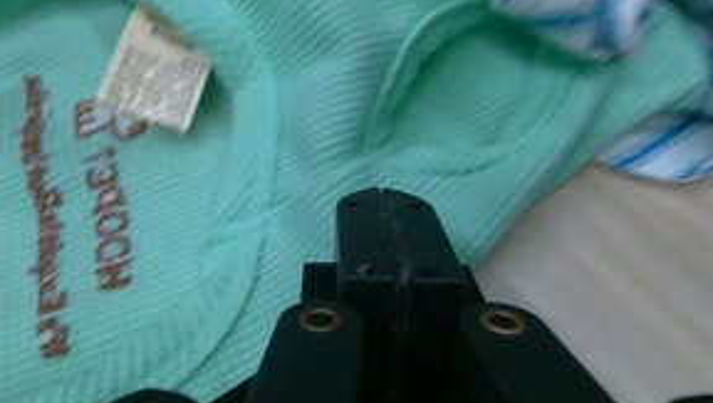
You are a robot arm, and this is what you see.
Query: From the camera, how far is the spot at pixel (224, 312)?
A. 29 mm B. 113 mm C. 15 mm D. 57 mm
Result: B.
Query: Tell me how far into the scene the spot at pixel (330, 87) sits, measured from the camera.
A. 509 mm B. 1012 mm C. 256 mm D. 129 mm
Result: D.
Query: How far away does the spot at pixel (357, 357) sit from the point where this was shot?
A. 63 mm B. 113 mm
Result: A.
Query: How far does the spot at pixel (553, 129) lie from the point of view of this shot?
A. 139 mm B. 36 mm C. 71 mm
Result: A.
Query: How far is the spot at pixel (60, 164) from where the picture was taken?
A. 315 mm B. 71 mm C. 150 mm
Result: C.
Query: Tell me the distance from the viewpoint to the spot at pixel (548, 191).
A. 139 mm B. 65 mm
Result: A.
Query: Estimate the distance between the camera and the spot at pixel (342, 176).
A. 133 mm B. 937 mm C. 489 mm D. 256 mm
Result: A.
